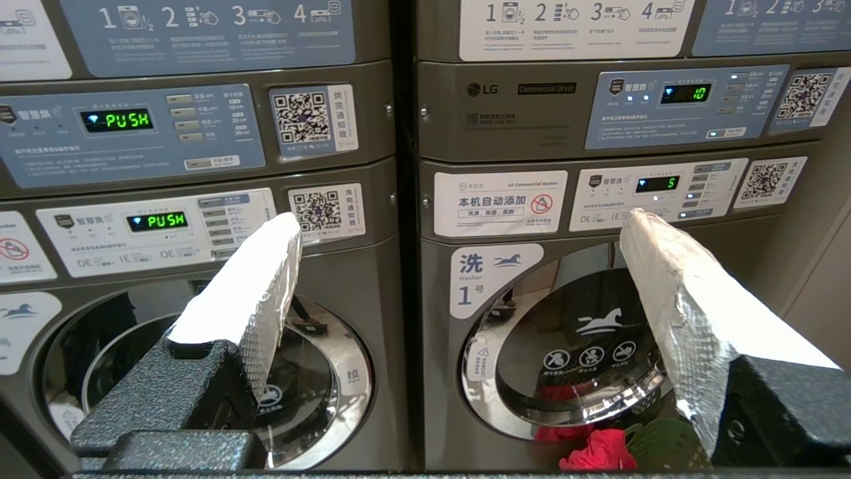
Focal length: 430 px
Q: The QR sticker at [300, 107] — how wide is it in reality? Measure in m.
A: I'd say 0.063 m.
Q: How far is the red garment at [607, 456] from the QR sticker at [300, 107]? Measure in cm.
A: It's about 91.5 cm.
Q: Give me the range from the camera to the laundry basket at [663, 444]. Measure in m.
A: I'd say 1.014 m.
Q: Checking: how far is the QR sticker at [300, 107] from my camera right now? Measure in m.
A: Maybe 0.533 m.
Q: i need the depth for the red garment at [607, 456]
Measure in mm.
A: Estimated at 918 mm.
